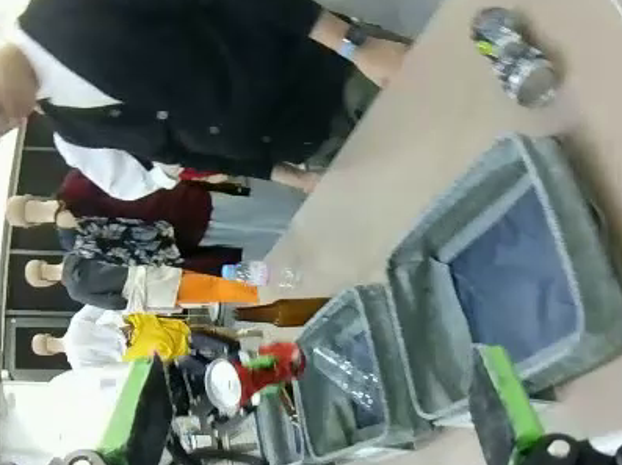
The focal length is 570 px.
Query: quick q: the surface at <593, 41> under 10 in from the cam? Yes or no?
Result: No
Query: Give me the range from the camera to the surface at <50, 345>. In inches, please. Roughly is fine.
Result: 135
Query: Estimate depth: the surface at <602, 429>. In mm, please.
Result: 477
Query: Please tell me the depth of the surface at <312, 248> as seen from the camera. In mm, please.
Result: 1177
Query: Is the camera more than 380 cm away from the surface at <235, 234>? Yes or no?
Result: No
